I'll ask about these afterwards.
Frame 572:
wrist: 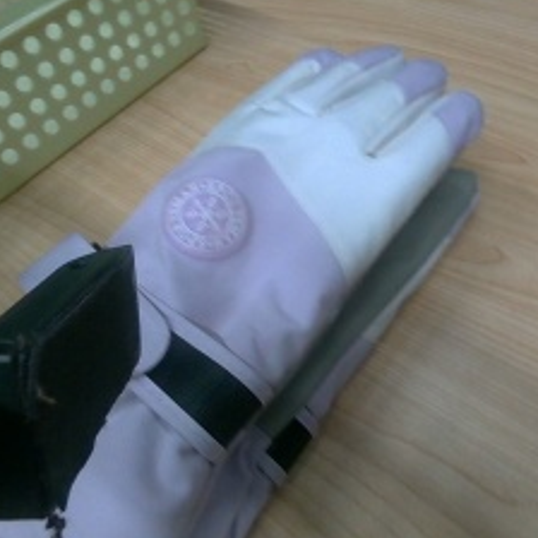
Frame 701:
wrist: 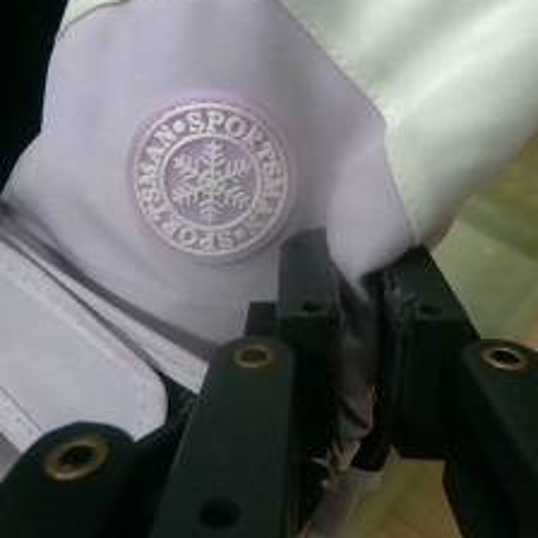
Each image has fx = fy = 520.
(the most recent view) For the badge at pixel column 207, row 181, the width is three centimetres.
